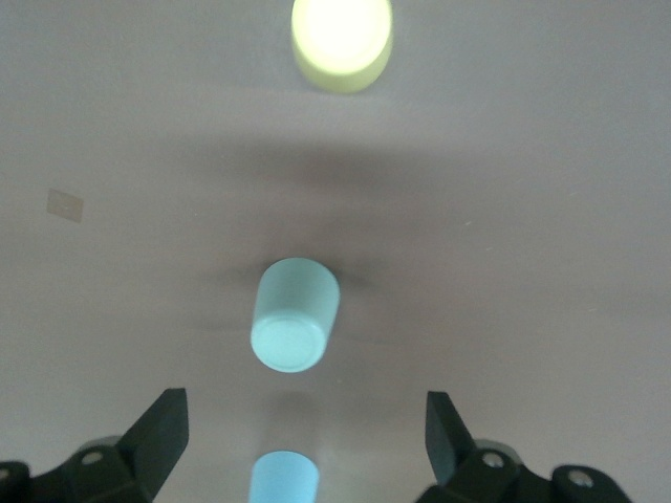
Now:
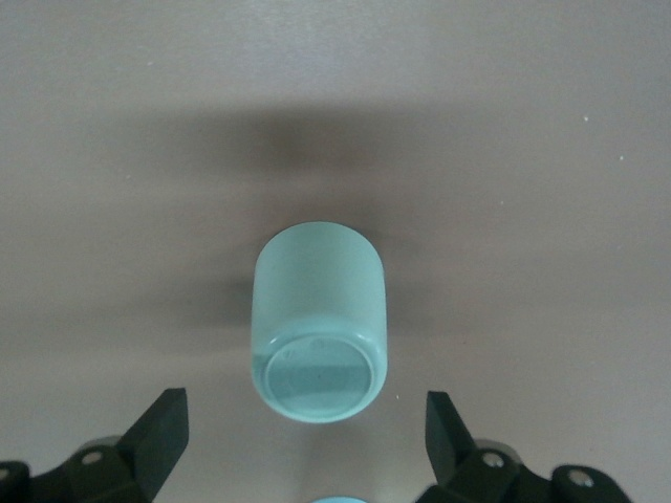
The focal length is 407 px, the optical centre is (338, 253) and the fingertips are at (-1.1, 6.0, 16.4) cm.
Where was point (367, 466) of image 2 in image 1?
[314, 429]
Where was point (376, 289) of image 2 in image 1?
[332, 306]
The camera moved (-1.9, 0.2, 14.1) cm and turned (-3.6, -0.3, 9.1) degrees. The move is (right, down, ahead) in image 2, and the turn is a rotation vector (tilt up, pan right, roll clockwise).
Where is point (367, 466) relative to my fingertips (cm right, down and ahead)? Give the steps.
In image 1: (314, 429)
Lens distortion: small
With the camera's turn undone = (314, 429) rotated by (3.6, 0.3, -9.1) degrees = (342, 401)
Disparity in y = 401 - 466 = -65 px
Pixels from centre = 401 - 253 = 148 px
Depth = (focal length * move down - pixels from centre * move ahead) / disparity = (407 * 0.2 - 148 * 14.1) / (-65) = (81.4 - 2086.8) / (-65) = -2005.4 / (-65) = 30.9 cm
Right of the camera: about 2.2 cm
Down from the camera: about 16.4 cm
Offset = (right, down, depth) - fingertips = (2.2, 16.4, 30.9) - (-1.1, 6.0, 16.4) = (3.3, 10.4, 14.5) cm
Would closing now pinch that exact spot? no
